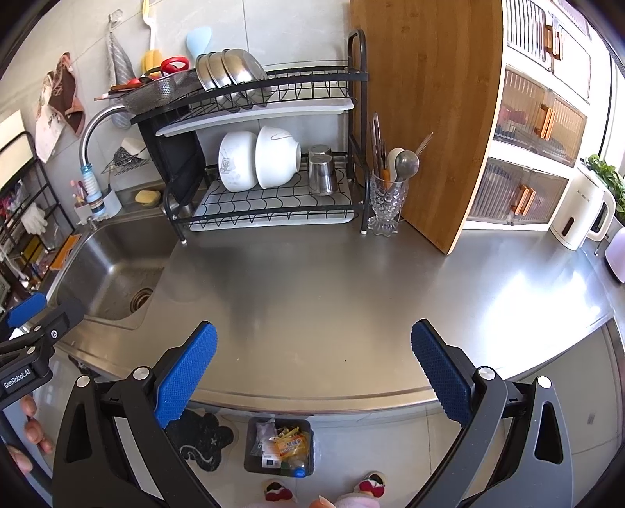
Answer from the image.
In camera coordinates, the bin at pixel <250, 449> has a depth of 54 centimeters.
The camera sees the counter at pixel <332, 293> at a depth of 39 centimeters.
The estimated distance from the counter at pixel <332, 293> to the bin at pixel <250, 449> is 59 centimeters.
